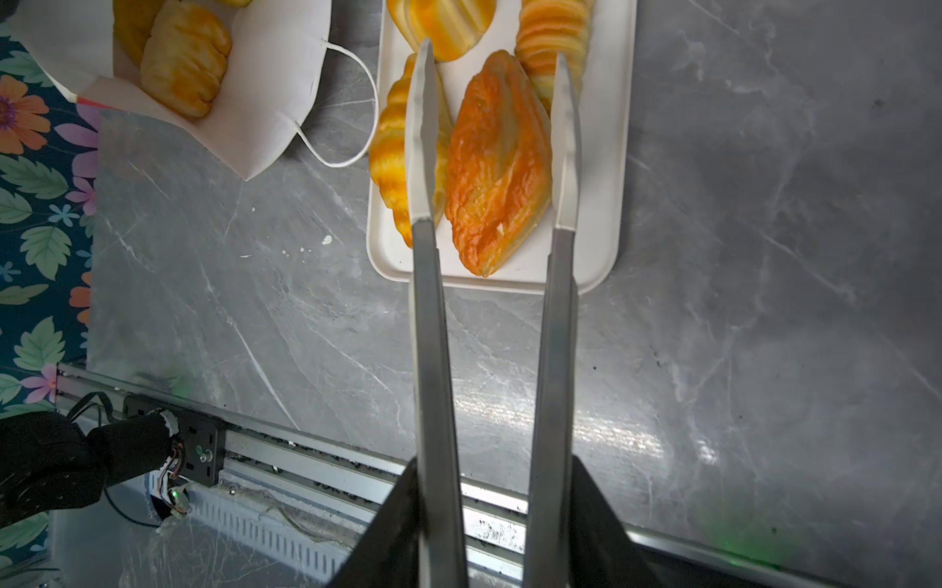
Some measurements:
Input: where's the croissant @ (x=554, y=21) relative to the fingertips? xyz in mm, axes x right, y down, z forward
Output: (43, -222, 135)
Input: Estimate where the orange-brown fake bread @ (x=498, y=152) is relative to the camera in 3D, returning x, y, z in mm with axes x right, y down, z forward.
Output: (4, -77, 205)
